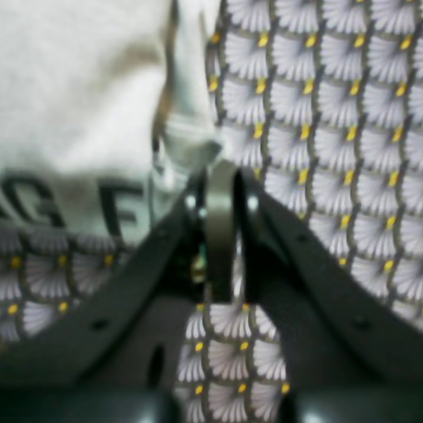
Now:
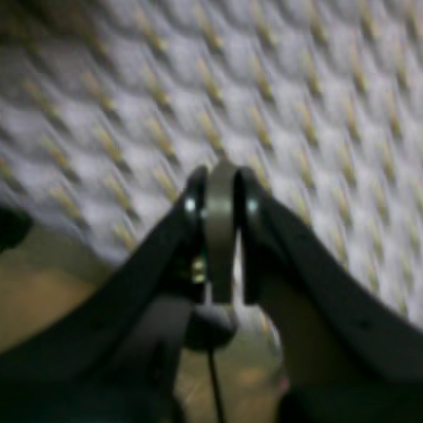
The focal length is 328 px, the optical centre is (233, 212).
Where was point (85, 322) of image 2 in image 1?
on the gripper
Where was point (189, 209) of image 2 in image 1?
on the gripper
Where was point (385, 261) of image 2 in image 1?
out of view
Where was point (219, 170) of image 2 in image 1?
on the gripper
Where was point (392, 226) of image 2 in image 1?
out of view
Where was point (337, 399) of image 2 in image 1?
on the gripper
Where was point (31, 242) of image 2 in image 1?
hidden
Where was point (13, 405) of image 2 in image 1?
on the gripper
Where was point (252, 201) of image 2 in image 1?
on the gripper
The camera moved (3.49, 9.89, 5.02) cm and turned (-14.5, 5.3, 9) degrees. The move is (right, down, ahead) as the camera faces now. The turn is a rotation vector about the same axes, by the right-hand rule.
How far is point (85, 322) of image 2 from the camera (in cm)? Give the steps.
Same point in image 1: it moves with the camera, so can't triangulate
Depth by eye ≈ 5.9 cm
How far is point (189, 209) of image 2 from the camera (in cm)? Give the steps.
Same point in image 1: it moves with the camera, so can't triangulate
Depth by eye ≈ 9.4 cm
